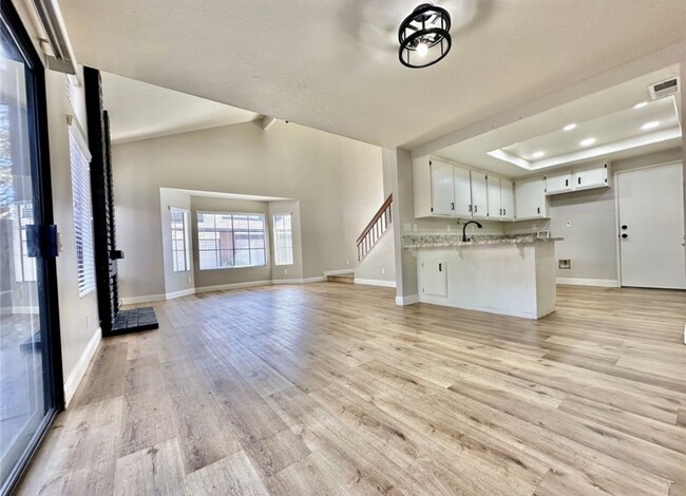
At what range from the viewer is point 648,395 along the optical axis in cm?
167

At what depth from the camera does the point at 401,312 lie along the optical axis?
3992mm

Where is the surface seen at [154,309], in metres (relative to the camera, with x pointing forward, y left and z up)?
(5.04, 3.37, -1.11)

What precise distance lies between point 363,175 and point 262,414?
850 cm

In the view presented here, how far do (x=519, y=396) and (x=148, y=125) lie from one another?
670 cm

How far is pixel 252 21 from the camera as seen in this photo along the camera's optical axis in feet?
6.26

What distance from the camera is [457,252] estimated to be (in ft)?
13.5

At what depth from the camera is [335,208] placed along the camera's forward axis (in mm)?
8836

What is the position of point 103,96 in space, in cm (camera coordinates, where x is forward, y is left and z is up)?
(420, 356, 226)

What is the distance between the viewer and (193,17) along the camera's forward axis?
6.06 ft

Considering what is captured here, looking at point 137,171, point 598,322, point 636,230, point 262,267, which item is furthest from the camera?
point 262,267

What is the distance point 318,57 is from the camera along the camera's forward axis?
91.3 inches

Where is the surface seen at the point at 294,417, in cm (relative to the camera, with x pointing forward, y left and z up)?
(159, 27, -96)

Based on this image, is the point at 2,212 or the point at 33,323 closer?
the point at 2,212

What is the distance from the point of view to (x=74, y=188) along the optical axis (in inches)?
102

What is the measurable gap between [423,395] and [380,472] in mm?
694

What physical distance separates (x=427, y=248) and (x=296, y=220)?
4571 millimetres

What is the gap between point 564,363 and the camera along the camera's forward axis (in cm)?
214

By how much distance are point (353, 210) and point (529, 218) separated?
15.9 ft

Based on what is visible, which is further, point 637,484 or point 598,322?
point 598,322

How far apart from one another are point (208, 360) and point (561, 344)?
3169mm

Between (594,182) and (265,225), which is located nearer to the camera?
(594,182)

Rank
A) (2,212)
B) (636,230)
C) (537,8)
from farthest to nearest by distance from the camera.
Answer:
(636,230) > (537,8) > (2,212)
